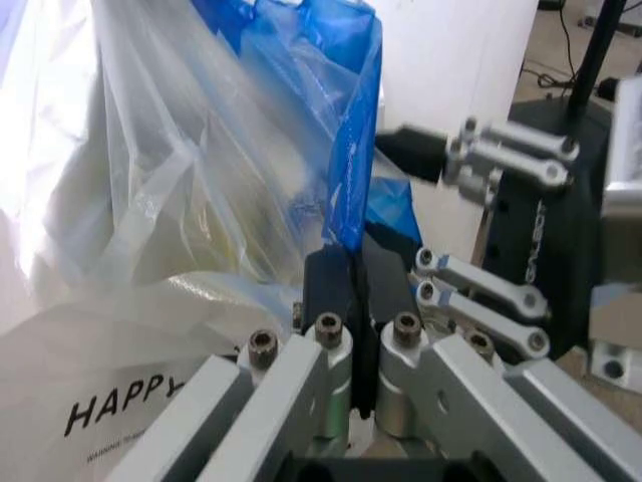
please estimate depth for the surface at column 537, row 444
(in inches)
Depth: 2.3 inches.

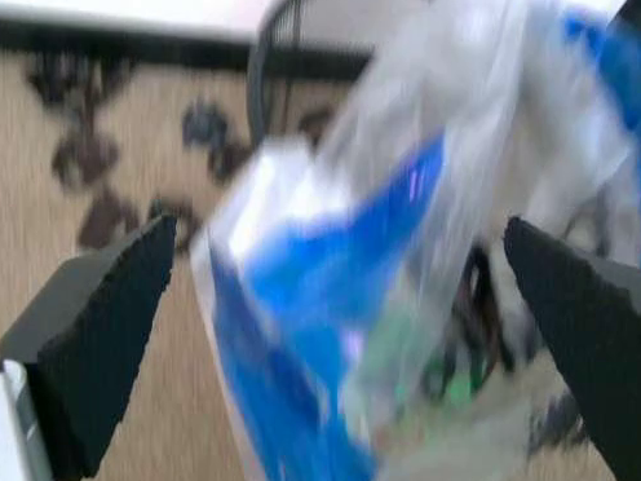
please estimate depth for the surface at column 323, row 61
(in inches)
Depth: 24.3 inches.

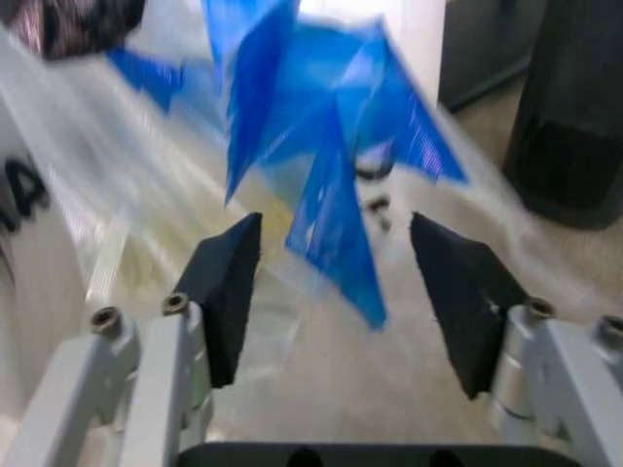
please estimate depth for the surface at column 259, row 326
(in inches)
Depth: 14.2 inches.

